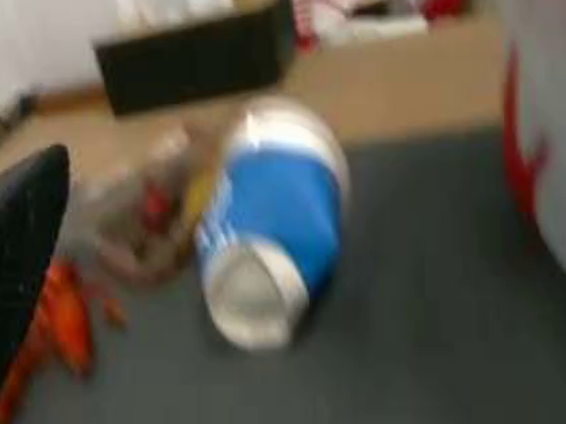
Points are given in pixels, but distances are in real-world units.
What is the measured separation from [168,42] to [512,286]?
499mm

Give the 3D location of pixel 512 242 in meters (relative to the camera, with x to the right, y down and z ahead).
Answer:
(0.150, 0.014, 0.431)

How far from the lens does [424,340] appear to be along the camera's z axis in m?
0.383

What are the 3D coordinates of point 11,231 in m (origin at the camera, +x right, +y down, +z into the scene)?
(-0.041, 0.002, 0.100)

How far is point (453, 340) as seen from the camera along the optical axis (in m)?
0.377

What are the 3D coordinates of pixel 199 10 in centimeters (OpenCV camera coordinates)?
(-10.3, -18.6, 79.0)

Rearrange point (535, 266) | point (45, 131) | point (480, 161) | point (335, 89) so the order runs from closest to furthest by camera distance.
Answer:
point (535, 266) < point (480, 161) < point (335, 89) < point (45, 131)

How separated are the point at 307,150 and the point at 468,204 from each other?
0.415 ft

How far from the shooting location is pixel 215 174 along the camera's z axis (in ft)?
1.768

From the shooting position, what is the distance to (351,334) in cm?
40.3

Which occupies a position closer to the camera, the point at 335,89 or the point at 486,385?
the point at 486,385

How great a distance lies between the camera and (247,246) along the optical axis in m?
0.384

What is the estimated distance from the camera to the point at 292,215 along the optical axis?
1.341ft

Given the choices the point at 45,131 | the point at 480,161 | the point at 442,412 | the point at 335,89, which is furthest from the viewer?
the point at 45,131

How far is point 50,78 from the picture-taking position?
0.914 metres

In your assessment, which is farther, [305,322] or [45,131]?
[45,131]

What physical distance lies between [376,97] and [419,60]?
0.273 feet

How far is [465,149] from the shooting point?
1.778 feet

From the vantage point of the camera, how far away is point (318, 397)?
372mm

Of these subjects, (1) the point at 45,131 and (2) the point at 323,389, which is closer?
(2) the point at 323,389

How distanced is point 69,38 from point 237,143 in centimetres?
52.4

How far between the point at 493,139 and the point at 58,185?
0.476m

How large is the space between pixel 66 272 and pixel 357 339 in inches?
9.36
